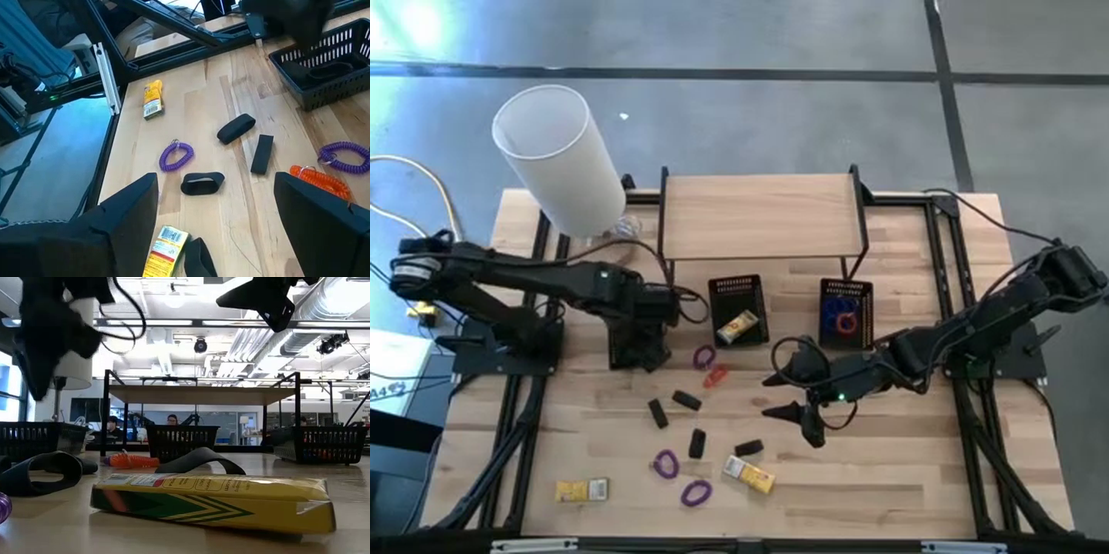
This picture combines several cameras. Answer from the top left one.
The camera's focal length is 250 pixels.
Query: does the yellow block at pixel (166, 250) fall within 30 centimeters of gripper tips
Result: Yes.
